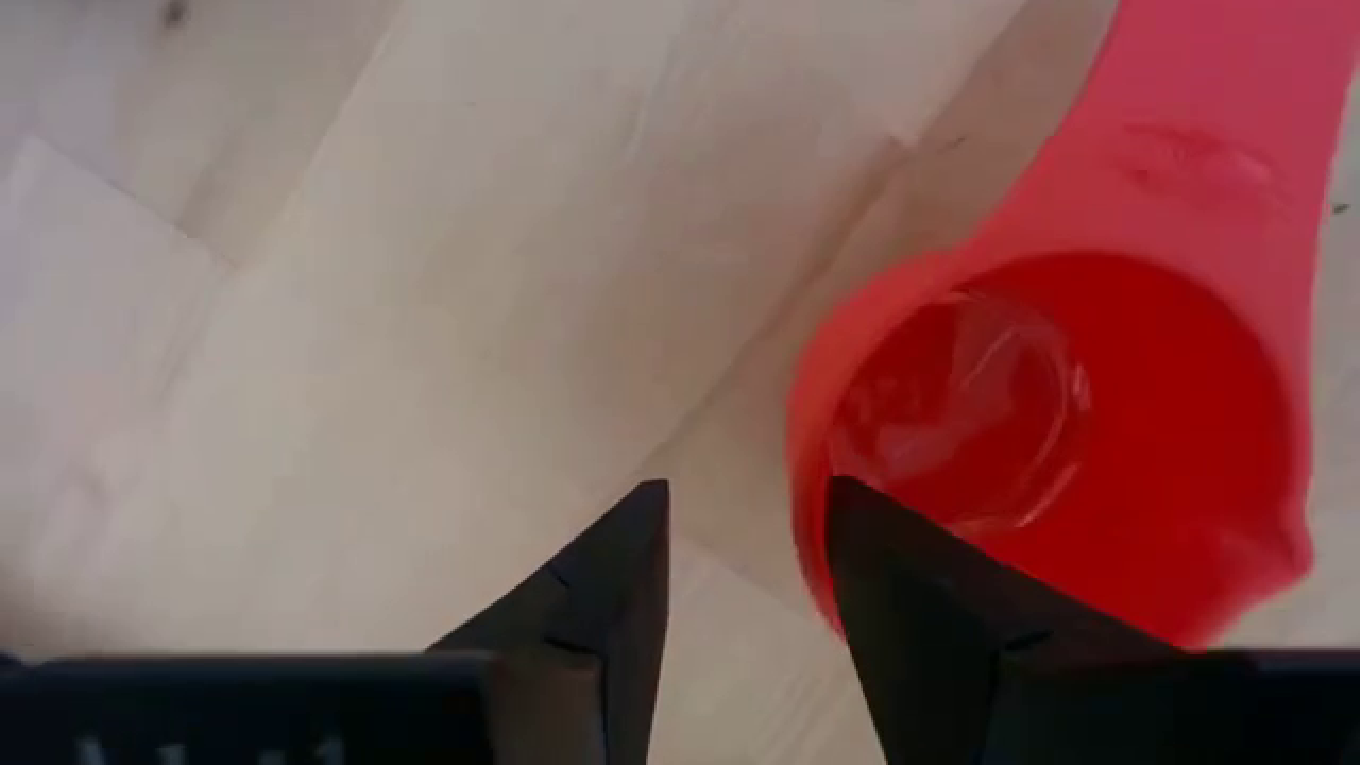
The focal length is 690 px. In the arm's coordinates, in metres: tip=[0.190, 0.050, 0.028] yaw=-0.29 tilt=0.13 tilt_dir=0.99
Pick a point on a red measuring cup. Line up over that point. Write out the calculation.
Red measuring cup: pixel (1050, 385)
Going straight down, the gripper lands at: (727, 439)
Gap right in the picture ≈ 0.062 m
Gap up in the picture ≈ 0.013 m
Picture right, in the arm's axes = (cos(yaw), sin(yaw)) = (cos(-0.29), sin(-0.29)) = (0.958, -0.286)
Picture up, in the arm's axes = (-sin(yaw), cos(yaw)) = (0.286, 0.958)
Move = gap right × picture right + gap up × picture up = 0.062 × (0.958, -0.286) + 0.013 × (0.286, 0.958) = (0.063, -0.005) m
Goal = tip + move = (0.190, 0.050) + (0.063, -0.005) = (0.253, 0.045) m
Distance to move = √(0.063² + (-0.005)²) = 0.063 m
Lined up before moving (within 0.02 m)? 0.063 ≥ 0.02, so no
